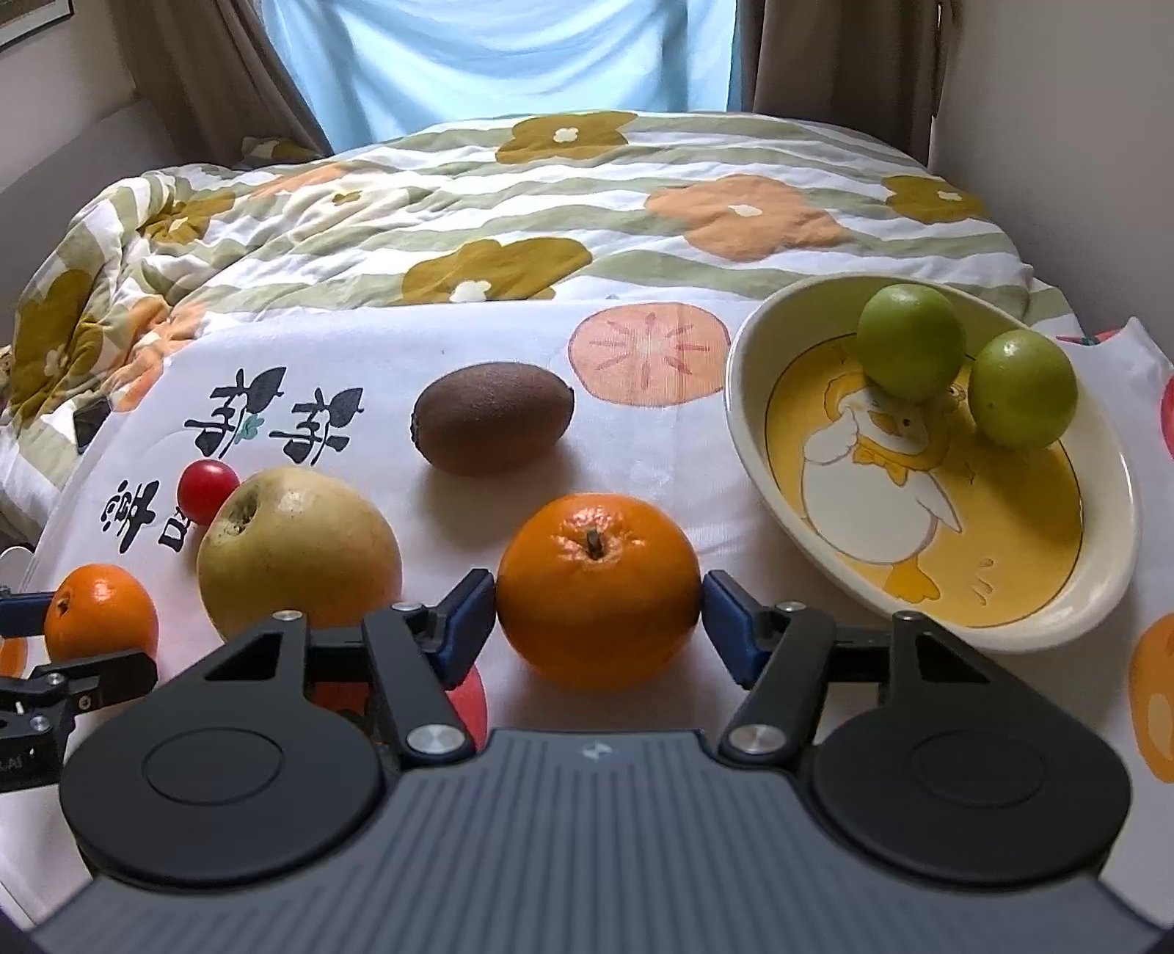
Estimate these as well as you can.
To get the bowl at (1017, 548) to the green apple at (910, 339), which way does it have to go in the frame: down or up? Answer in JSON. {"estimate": "up"}
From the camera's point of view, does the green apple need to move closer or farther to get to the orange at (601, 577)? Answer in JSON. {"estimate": "closer"}
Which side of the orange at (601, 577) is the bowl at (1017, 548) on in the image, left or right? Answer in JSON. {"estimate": "right"}
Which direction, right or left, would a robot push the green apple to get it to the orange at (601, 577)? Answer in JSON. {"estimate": "left"}
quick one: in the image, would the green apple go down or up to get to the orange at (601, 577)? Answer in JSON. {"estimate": "down"}
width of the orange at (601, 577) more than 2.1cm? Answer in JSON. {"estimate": true}
